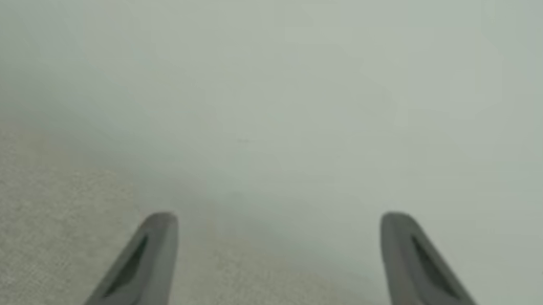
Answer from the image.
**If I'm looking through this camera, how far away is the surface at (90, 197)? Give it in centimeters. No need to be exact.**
38

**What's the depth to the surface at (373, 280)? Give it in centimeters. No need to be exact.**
60

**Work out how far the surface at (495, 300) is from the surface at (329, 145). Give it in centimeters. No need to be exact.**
27

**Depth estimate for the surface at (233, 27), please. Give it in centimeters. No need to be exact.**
51

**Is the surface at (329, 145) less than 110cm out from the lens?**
Yes.

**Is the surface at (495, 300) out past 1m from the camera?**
No.

